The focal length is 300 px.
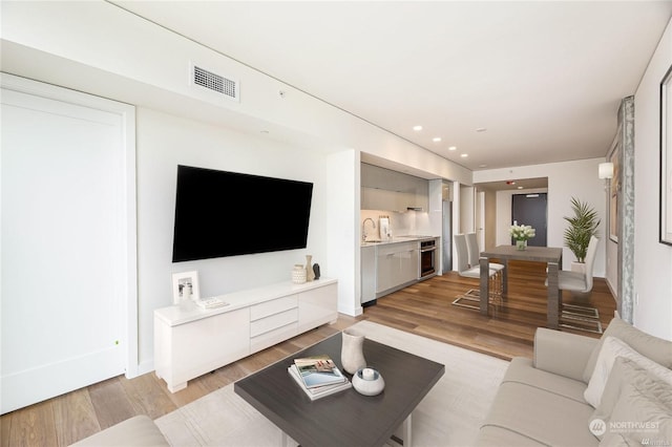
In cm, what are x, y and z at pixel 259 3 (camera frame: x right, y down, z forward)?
(-49, -143, 192)

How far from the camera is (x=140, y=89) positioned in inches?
85.1

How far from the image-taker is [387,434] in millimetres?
1296

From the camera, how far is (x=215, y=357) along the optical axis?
2.52 metres

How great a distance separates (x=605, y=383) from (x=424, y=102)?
3044mm

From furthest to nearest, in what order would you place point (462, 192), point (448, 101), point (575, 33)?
point (462, 192), point (448, 101), point (575, 33)

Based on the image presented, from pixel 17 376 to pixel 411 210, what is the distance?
607cm

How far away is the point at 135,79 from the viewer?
2.02 metres

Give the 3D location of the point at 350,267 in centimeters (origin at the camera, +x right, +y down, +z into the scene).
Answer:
(19, 60, 404)

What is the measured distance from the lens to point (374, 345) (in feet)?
7.19

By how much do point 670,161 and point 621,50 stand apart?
1.10 m

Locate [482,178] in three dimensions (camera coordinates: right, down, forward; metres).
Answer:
(3.97, -1.21, 8.01)

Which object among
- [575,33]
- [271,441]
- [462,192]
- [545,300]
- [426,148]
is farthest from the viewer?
[462,192]

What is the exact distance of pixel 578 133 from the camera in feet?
15.3

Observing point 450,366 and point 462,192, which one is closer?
point 450,366

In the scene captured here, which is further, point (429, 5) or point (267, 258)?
point (267, 258)

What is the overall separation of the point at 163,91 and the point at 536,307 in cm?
512

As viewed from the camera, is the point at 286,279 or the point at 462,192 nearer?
the point at 286,279

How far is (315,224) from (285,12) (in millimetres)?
2561

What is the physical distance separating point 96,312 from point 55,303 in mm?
266

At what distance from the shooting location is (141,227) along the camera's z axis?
250cm

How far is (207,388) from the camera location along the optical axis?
2307 mm

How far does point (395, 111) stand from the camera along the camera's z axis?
377 centimetres
